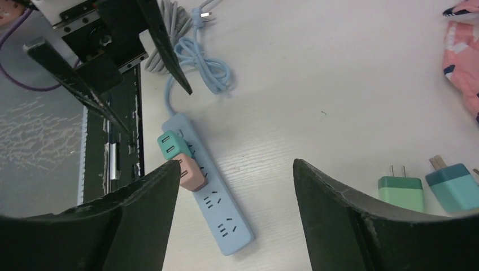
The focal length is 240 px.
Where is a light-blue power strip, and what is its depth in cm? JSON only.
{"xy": [231, 231], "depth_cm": 31.0}
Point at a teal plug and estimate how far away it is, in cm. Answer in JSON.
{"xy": [400, 188], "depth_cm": 27.7}
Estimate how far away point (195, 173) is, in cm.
30.8
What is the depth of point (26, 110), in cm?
55.7
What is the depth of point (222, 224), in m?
0.32
